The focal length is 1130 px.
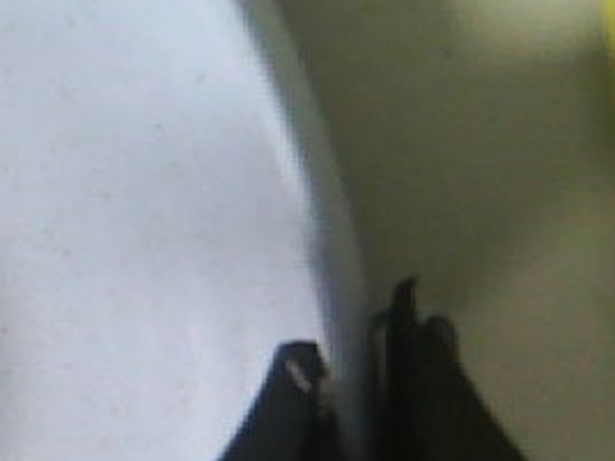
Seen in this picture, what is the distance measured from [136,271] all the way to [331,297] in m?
0.035

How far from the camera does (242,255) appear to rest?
134 mm

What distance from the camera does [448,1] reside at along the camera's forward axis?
0.129 metres

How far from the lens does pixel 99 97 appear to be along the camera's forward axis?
0.141 m

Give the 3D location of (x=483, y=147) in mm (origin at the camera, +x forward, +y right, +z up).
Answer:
(129, 20, 9)

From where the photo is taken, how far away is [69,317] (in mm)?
151

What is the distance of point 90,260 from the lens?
147mm

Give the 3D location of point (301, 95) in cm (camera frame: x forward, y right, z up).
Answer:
(13.4, -0.1, 1.6)

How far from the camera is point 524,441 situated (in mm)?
133

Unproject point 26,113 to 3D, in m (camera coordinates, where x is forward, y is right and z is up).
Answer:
(0.147, -0.036, 0.015)

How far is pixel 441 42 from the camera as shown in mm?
130

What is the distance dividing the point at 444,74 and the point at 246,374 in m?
0.043

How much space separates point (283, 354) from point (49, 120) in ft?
0.173

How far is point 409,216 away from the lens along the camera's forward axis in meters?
0.136

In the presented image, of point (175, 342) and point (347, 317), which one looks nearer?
point (347, 317)

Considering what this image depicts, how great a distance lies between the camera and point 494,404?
134mm

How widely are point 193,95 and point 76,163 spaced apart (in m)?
0.021

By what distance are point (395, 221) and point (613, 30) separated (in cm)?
3.7
